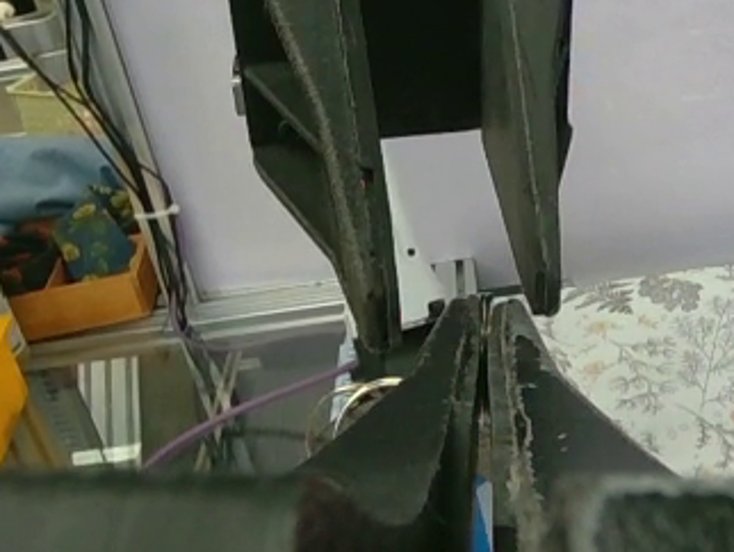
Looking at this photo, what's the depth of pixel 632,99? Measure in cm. 81.3 cm
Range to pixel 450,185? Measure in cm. 87.8 cm
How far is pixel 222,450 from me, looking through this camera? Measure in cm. 75.5 cm
